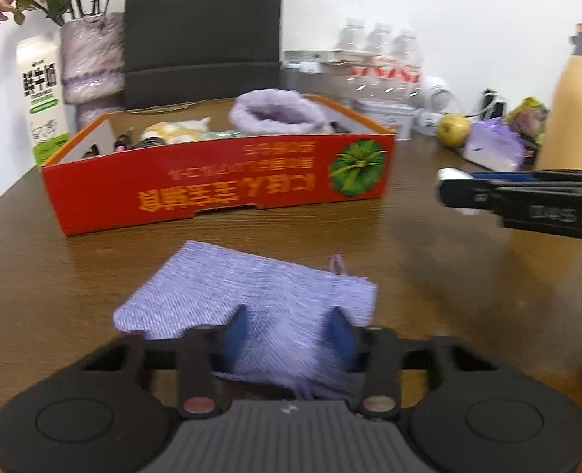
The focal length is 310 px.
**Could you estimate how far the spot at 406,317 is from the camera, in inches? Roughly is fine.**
7 in

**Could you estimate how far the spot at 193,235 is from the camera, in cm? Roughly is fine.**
25 cm

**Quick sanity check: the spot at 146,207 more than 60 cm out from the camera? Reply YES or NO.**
NO

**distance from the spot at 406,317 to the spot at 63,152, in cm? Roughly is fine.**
33 cm

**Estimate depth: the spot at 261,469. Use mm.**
41 mm

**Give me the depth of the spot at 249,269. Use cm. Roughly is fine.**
20 cm

